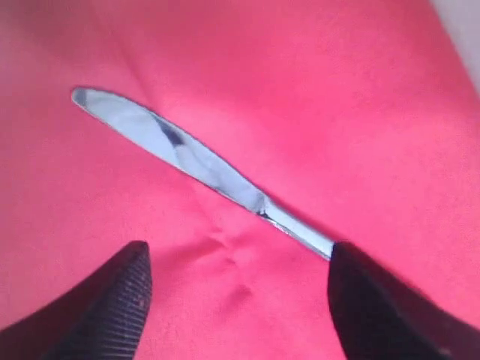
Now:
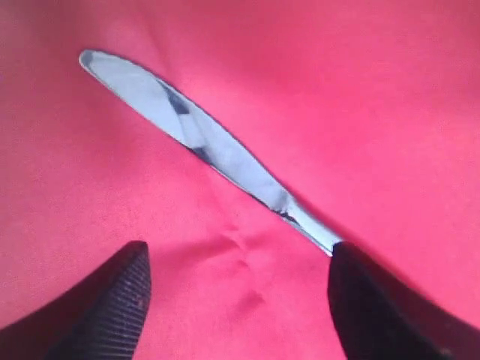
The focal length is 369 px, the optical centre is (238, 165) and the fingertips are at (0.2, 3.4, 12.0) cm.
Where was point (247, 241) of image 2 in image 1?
[231, 241]
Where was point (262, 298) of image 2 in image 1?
[250, 291]
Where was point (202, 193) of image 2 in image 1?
[187, 201]
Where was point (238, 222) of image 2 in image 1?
[221, 224]
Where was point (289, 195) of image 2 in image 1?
[265, 197]
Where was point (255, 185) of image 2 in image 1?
[234, 190]
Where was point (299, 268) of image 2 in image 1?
[281, 261]
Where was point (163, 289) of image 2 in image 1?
[159, 290]
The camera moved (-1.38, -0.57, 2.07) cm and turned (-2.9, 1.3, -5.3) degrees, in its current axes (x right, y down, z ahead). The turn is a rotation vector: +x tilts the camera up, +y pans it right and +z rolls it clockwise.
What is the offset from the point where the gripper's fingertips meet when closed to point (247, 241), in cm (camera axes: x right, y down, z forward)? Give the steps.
In image 1: (231, 241)
Lens distortion: small
Without the rotation = (231, 241) rotated by (2.9, -1.3, 5.3) degrees = (217, 220)
Disparity in x = 217 - 247 = -30 px
Pixels from centre = 217 - 238 = -21 px
Depth = (focal length * move right - pixels from centre * move ahead) / disparity = (369 * (-1.38) - (-21) * 2.07) / (-30) = (-509.22 - (-43.47)) / (-30) = -465.75 / (-30) = 15.5 cm
Right of the camera = (x - centre x) * depth / focal length = (247 - 238) * 15.5 / 369 = 0.4 cm
Down from the camera = (y - centre y) * depth / focal length = (241 - 165) * 15.5 / 369 = 3.2 cm
From the fingertips = (right, down, depth) - fingertips = (0.4, 3.2, 15.5) - (0.2, 3.4, 12.0) = (0.2, -0.2, 3.5) cm
Is that point where the fingertips would close? no
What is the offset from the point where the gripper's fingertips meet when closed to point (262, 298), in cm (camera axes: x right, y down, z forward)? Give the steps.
In image 1: (250, 291)
Lens distortion: small
Without the rotation = (250, 291) rotated by (2.9, -1.3, 5.3) degrees = (231, 271)
Disparity in x = 231 - 262 = -31 px
Pixels from centre = 231 - 238 = -7 px
Depth = (focal length * move right - pixels from centre * move ahead) / disparity = (369 * (-1.38) - (-7) * 2.07) / (-31) = (-509.22 - (-14.49)) / (-31) = -494.73 / (-31) = 16.0 cm
Right of the camera = (x - centre x) * depth / focal length = (262 - 238) * 16.0 / 369 = 1.0 cm
Down from the camera = (y - centre y) * depth / focal length = (298 - 165) * 16.0 / 369 = 5.8 cm
From the fingertips = (right, down, depth) - fingertips = (1.0, 5.8, 16.0) - (0.2, 3.4, 12.0) = (0.8, 2.4, 4.0) cm
Is that point where the fingertips would close? no
